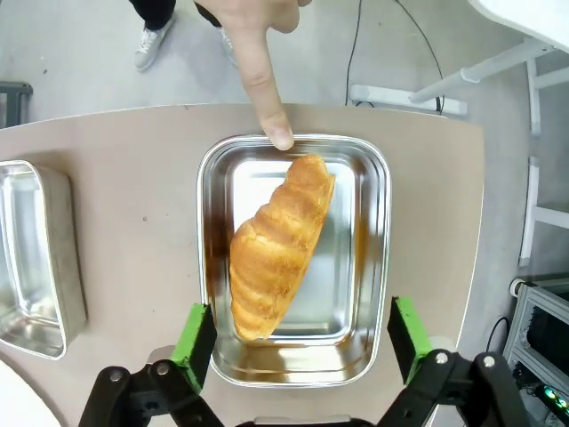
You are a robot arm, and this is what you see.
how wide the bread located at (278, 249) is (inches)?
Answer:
1.9 inches.
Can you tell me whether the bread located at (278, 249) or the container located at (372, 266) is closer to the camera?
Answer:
The bread.
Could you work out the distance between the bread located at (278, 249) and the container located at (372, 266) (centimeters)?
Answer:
7.9 centimeters.
